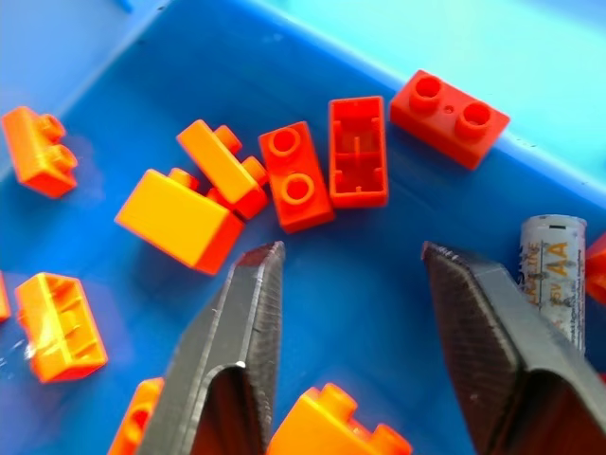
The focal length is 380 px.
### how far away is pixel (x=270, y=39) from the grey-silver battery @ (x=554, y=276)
5.4 in

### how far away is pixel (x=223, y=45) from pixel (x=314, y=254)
4.1 in

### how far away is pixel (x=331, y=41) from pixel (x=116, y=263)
4.8 in

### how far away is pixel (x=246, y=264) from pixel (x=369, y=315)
2.0 in

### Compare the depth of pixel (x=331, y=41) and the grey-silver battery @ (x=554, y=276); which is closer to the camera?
the grey-silver battery @ (x=554, y=276)

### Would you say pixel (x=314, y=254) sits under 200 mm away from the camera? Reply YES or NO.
YES

